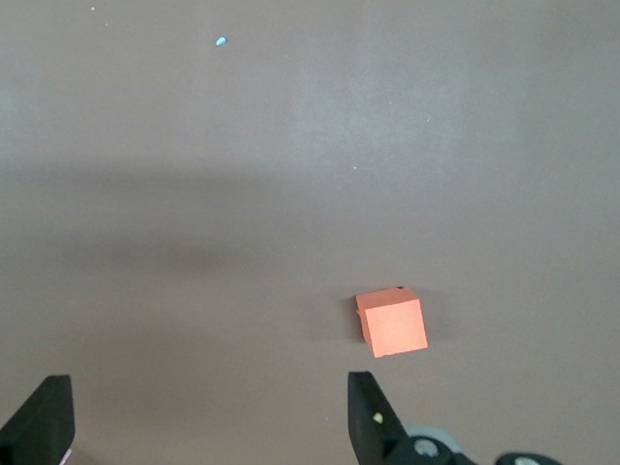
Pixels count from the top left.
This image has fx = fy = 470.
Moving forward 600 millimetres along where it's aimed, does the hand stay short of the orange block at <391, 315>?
No

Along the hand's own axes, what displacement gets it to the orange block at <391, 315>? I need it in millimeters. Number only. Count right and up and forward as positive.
182, -102, 353

